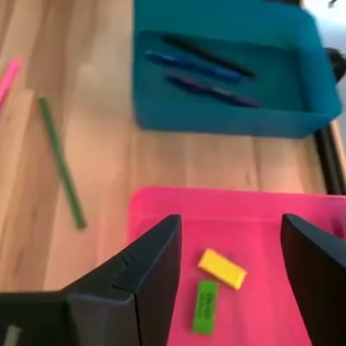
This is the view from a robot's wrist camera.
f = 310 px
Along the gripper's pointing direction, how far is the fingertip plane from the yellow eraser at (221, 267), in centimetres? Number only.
17.2
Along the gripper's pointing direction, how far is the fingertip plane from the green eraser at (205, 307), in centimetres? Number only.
14.3
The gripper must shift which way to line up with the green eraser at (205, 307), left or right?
left
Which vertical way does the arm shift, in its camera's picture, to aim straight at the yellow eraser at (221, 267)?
down
